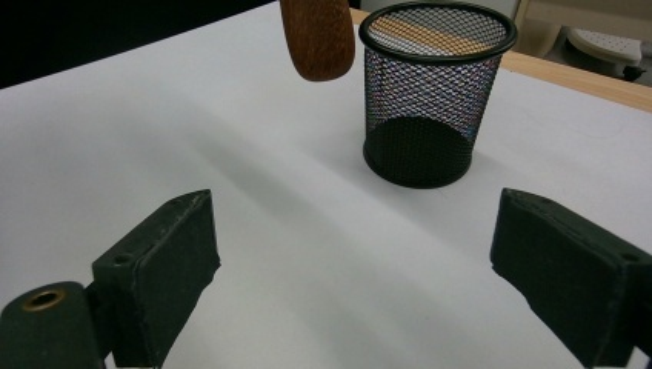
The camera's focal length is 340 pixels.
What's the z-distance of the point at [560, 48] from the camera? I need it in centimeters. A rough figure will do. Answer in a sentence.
Measured from the camera, the point at [560, 48] is 168 cm away.
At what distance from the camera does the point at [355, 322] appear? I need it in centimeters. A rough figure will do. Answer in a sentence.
The point at [355, 322] sits 17 cm from the camera.
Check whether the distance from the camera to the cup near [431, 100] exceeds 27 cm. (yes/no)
no
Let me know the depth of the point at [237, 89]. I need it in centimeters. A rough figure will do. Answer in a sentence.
Looking through the camera, the point at [237, 89] is about 36 cm away.
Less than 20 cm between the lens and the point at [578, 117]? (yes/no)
no
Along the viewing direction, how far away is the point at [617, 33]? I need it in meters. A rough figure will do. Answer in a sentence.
The estimated depth of the point at [617, 33] from the camera is 1.08 m.
